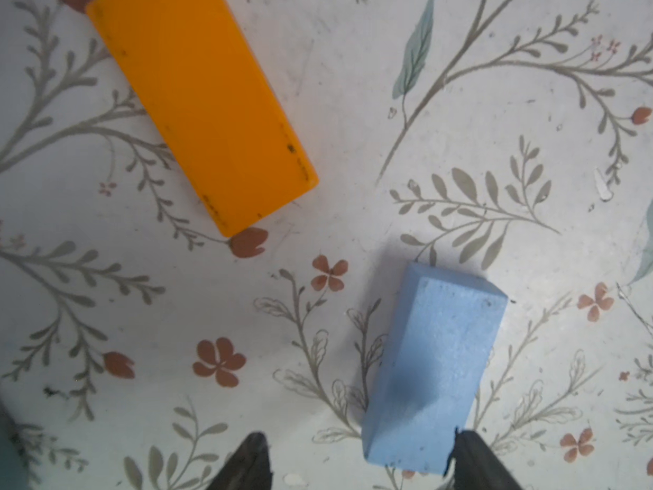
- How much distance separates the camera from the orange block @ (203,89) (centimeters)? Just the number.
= 9.1
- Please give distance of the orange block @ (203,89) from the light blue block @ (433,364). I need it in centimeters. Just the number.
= 9.4
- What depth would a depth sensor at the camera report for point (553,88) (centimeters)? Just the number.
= 10.0
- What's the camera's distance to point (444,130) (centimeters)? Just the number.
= 10.4
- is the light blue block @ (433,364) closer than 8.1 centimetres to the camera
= no
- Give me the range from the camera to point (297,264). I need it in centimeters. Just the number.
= 11.4
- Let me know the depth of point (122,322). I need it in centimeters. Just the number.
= 11.9
